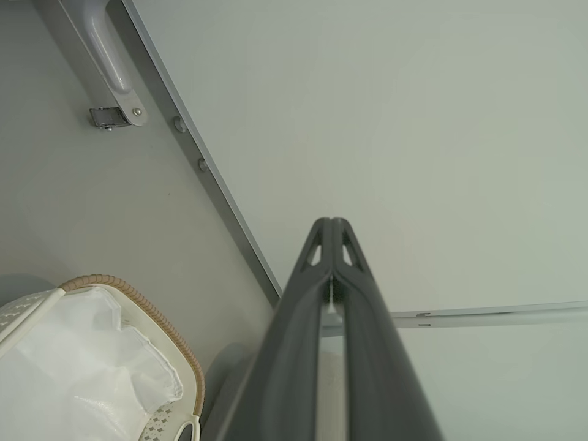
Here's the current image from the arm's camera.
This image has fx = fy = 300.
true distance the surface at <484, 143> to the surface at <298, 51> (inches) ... 15
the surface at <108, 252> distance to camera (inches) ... 21
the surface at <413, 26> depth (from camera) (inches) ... 17
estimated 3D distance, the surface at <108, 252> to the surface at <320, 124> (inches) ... 18
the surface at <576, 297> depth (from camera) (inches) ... 26
